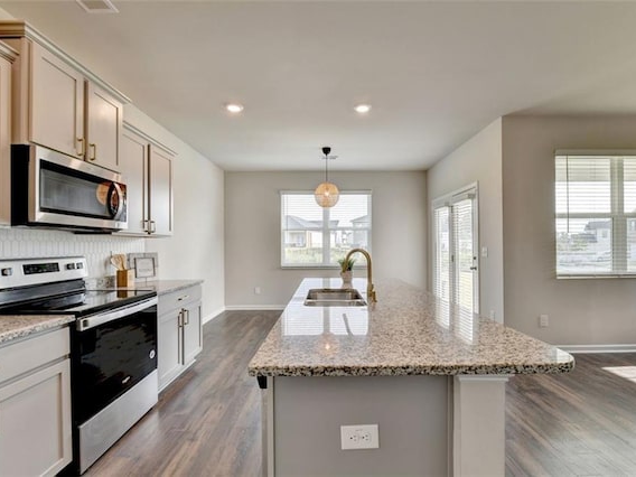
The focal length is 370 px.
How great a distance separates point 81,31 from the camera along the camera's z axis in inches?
89.9

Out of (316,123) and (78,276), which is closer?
(78,276)

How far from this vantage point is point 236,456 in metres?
2.07

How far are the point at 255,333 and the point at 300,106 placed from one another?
2969 mm

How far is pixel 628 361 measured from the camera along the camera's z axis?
12.0ft

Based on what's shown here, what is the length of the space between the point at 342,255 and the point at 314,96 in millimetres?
3847

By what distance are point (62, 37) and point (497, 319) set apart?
14.8 feet

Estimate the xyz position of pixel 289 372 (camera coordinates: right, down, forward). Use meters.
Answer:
(-0.08, 0.38, 1.04)

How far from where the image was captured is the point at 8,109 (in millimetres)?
1772

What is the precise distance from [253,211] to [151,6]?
185 inches

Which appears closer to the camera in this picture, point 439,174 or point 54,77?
point 54,77

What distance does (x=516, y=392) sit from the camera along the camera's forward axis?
2.92m

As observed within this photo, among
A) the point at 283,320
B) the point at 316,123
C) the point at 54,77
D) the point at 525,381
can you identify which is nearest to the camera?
the point at 283,320

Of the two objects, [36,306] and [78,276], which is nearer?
[36,306]

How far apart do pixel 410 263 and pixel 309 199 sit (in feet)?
7.22

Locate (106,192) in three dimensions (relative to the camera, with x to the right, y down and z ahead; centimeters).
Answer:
(-142, -31, 246)

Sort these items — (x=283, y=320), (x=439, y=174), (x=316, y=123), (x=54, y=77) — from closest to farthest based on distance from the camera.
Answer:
(x=283, y=320) → (x=54, y=77) → (x=316, y=123) → (x=439, y=174)

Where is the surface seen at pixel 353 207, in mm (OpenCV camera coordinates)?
(653, -571, 6762)

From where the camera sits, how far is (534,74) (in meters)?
2.93

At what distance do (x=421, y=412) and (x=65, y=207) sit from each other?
2081mm

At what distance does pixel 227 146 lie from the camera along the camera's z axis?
16.4 feet

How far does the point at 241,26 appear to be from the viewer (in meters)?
2.24

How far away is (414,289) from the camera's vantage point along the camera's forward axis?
2658mm
